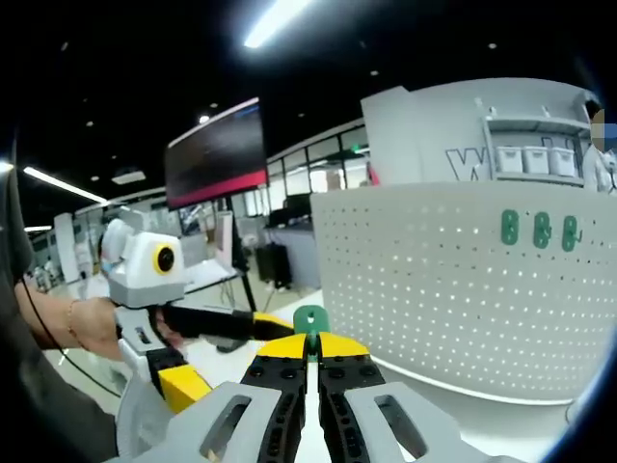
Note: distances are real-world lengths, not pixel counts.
The Euclidean distance from the spot at pixel (301, 117) to the spot at pixel (326, 156) measures 1.21 meters.
Of the spot at pixel (320, 265) and the spot at pixel (276, 217), the one with the larger depth is the spot at pixel (276, 217).
Seen from the camera, the spot at pixel (301, 117) lies further off than the spot at pixel (415, 156) by about 0.88 meters.
The direct distance between the spot at pixel (415, 156) and the spot at pixel (246, 340) works out to 2.81 meters.
In camera coordinates, the spot at pixel (445, 326) has a depth of 0.26 meters.
